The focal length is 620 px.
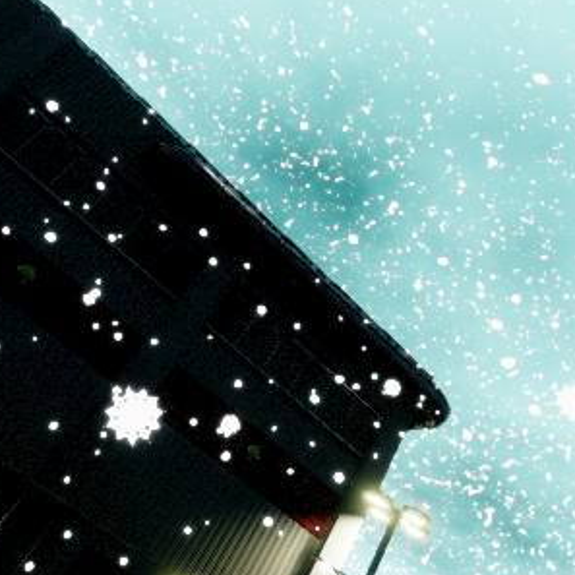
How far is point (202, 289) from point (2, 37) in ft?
28.5

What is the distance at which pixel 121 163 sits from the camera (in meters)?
18.5

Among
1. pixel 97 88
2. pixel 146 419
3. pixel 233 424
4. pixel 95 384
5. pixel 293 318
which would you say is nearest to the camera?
pixel 146 419

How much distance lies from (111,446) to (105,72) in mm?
10779

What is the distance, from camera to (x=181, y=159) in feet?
59.5

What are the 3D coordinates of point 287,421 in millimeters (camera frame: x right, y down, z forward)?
(63, 4185, 19391)

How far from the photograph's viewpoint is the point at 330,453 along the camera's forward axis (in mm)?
19877

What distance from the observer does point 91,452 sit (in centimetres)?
1623

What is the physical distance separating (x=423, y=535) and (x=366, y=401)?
4.60 m

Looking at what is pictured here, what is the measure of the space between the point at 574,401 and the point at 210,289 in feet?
58.1

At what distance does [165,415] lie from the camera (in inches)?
692

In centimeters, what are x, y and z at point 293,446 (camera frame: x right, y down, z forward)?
(24, 495, 1930)

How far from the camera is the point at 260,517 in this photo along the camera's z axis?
18.3m

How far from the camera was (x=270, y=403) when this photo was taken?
63.1ft

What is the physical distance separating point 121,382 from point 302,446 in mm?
6027

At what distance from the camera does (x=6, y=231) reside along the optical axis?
15.7m

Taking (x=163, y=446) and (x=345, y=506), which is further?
(x=345, y=506)

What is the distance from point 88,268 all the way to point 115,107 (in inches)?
197

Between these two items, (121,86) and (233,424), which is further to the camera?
(121,86)

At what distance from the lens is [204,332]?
18.7 meters

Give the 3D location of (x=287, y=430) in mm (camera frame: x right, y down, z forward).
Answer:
(63, 4468, 19313)

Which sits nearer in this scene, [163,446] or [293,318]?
[163,446]

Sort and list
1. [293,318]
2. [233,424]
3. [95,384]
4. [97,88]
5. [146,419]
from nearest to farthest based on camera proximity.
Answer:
[146,419]
[233,424]
[95,384]
[97,88]
[293,318]
